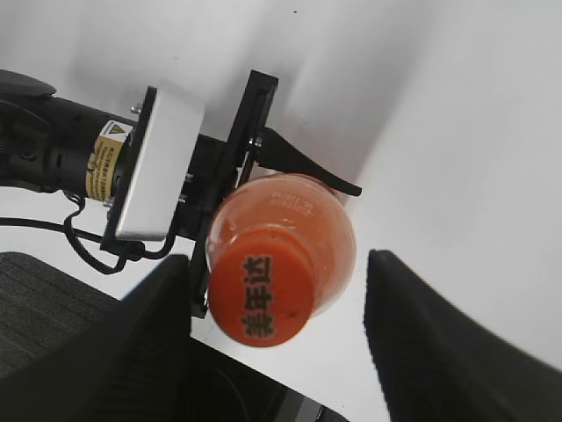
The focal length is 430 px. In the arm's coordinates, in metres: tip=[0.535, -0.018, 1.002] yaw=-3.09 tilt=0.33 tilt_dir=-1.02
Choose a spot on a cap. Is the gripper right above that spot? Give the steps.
Cap: pixel (261, 299)
Where the gripper would land: (278, 285)
Gap right in the image ≈ -0.003 m
Gap up in the image ≈ -0.001 m
Image right, in the arm's axes = (cos(yaw), sin(yaw)) = (cos(-3.09), sin(-3.09)) = (-0.999, -0.052)
Image up, in the arm's axes = (-sin(yaw), cos(yaw)) = (0.052, -0.999)
Move = gap right · image right + gap up · image up = -0.003 · (-0.999, -0.052) + (-0.001) · (0.052, -0.999) = (0.003, 0.001) m
New position = tip + move = (0.535, -0.018) + (0.003, 0.001) = (0.538, -0.017) m
Length of the move = √(0.003² + 0.001²) = 0.003 m
Lined up (within 0.02 m)? 0.003 < 0.02, so yes
